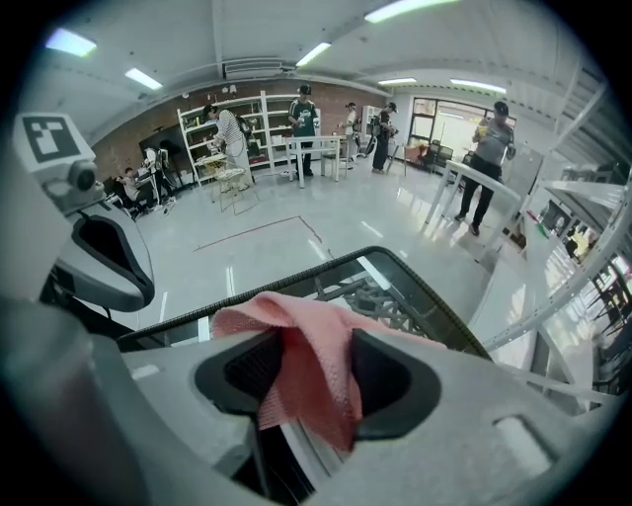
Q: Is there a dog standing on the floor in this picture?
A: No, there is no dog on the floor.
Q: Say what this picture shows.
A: A gripper holds a piece of pink cloth near a dark glass-topped surface, in a bright room with several people in the background.
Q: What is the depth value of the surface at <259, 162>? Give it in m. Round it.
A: It's about 3.3 metres away.
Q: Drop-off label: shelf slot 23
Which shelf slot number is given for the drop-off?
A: The drop-off is shelf slot 23.
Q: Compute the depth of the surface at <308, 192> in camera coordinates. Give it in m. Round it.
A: I'd estimate 2.2 metres.
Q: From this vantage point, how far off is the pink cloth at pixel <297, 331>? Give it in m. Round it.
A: The pink cloth at pixel <297, 331> sits about 0.1 metres away.
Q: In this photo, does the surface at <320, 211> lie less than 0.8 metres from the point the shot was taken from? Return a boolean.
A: false
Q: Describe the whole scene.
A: This is a wide, fisheye view of a large room with a shiny pale floor and long ceiling lights. In front, two dark gripper fingers hold a pink cloth by a dark-edged glass surface. Further back, several people stand or sit around white tables and shelves.
